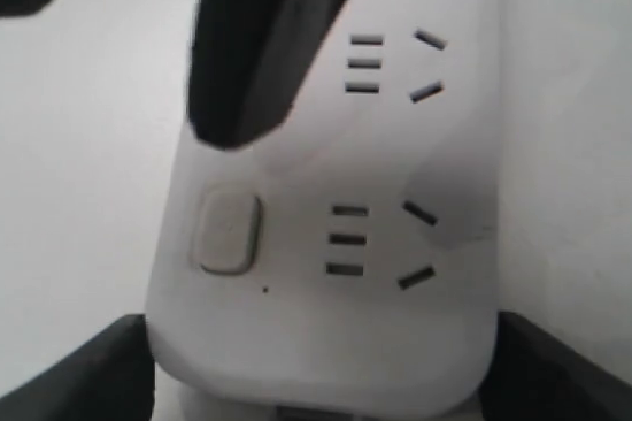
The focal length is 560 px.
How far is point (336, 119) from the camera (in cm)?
12.4
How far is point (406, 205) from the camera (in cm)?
11.6
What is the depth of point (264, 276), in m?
0.114
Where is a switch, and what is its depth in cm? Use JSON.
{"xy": [226, 237], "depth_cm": 11.7}
